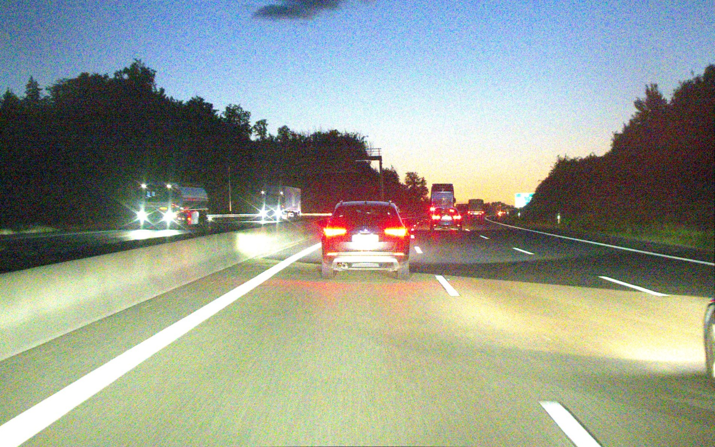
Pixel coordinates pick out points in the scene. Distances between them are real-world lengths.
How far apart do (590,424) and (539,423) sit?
1.20 ft

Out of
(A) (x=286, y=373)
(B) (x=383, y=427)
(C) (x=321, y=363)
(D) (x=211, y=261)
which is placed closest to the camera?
(B) (x=383, y=427)

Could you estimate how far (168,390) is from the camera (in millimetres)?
10419

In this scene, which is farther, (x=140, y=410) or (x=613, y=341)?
(x=613, y=341)

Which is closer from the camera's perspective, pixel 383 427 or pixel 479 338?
pixel 383 427

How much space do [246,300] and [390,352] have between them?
676 cm

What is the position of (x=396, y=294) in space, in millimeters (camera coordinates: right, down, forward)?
(718, 1289, 21998)

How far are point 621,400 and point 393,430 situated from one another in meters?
2.30

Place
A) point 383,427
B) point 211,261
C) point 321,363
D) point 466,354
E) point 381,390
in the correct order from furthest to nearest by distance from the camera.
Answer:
point 211,261 → point 466,354 → point 321,363 → point 381,390 → point 383,427

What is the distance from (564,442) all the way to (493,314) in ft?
31.3

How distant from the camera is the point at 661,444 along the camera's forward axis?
8.25m

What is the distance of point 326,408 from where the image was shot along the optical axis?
380 inches

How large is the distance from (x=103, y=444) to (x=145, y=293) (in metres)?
11.0

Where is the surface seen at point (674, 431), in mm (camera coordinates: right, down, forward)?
(2210, 1458, 8826)

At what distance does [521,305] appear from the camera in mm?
19732

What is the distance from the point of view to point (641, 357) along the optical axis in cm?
1304

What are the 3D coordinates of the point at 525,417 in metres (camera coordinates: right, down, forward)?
(1.24, 1.44, 9.33)

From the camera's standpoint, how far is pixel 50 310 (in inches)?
551

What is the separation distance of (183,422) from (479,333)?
7019 mm

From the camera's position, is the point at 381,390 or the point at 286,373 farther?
the point at 286,373

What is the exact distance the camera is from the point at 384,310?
18528 mm

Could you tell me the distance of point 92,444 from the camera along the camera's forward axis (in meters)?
8.13

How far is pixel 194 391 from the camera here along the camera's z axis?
10.4 m
